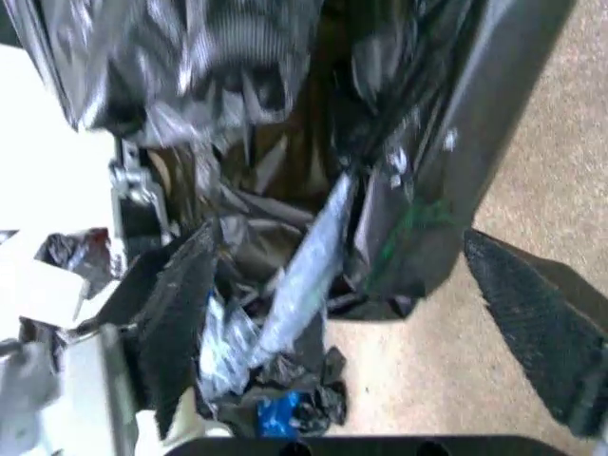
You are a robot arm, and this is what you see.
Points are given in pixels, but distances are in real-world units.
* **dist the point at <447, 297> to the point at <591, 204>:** 189 mm
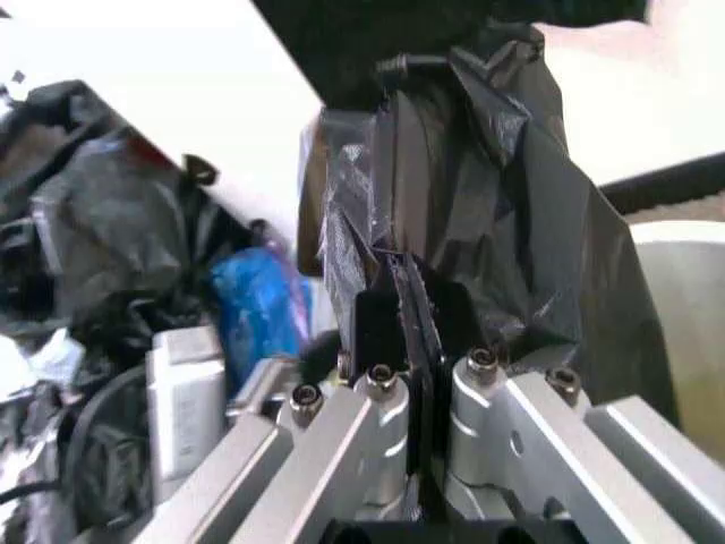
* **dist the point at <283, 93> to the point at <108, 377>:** 419 mm
